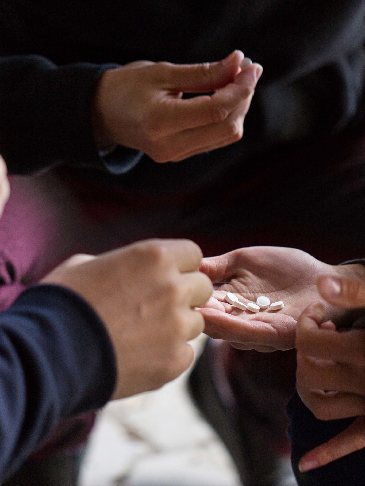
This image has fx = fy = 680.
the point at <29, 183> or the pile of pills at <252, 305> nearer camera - the pile of pills at <252, 305>
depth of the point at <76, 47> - 55.8 centimetres
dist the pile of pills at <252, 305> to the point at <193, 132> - 13.2 centimetres
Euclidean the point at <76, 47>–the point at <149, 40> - 6.2 centimetres
